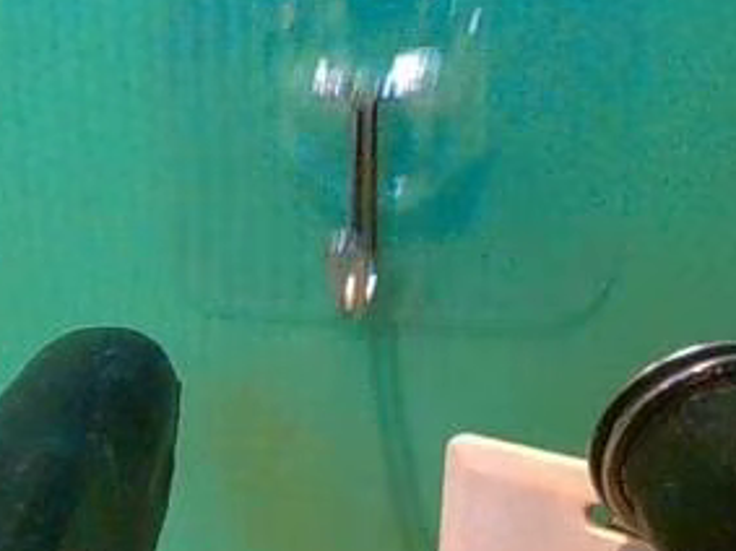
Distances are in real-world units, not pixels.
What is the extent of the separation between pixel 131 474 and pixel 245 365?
0.200 ft

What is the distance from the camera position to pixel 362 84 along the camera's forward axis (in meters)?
0.13

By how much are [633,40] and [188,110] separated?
56mm

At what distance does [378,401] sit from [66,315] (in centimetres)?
4.7

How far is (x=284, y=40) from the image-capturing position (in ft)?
0.43

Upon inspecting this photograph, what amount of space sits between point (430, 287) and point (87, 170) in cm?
4.9

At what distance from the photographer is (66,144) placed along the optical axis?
0.468ft

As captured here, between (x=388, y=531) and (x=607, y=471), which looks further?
(x=388, y=531)

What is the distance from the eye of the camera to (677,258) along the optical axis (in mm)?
128

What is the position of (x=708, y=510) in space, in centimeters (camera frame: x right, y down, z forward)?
(2.9, 2.0, 8.9)

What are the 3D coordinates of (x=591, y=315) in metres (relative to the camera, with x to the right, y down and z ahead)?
(0.028, 0.005, 0.133)

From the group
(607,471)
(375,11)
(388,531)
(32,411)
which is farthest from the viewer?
(388,531)

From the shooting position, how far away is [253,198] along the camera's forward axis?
0.455 feet

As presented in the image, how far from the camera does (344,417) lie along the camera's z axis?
14.5cm

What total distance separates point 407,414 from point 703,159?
0.05 meters

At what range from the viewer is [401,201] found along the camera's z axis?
0.13 metres

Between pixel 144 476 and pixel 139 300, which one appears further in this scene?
pixel 139 300

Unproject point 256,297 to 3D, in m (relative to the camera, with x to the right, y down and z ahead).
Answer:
(-0.015, 0.003, 0.143)

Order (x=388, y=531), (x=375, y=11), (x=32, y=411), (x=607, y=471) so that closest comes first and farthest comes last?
(x=32, y=411), (x=607, y=471), (x=375, y=11), (x=388, y=531)

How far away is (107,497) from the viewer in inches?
3.10

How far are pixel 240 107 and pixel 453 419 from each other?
0.05m

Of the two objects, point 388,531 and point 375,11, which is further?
point 388,531

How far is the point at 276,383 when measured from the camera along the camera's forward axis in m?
0.15
